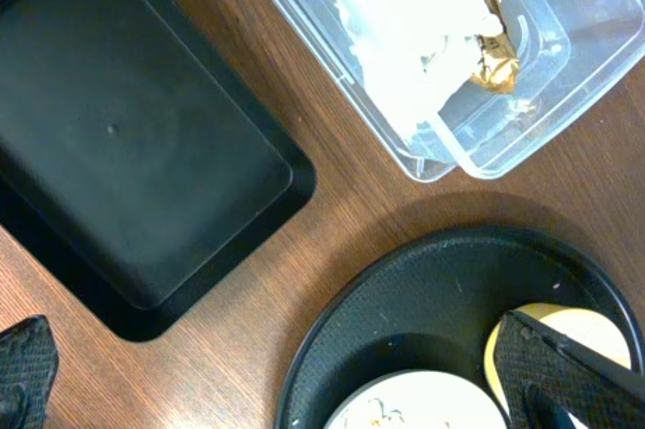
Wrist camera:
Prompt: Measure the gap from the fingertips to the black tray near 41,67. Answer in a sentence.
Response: The gap from the gripper tips to the black tray near 41,67 is around 317 millimeters.

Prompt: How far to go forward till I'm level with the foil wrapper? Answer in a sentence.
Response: The forward offset of the foil wrapper from the gripper's fingertips along the approach axis is 296 millimeters.

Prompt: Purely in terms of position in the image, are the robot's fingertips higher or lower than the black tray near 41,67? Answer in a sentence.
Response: The robot's fingertips are lower in the image.

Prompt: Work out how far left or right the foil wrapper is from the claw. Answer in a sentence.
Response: For the fingers to line up with the foil wrapper, the hand should shift 174 millimeters right.

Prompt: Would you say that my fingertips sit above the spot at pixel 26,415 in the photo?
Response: Yes.

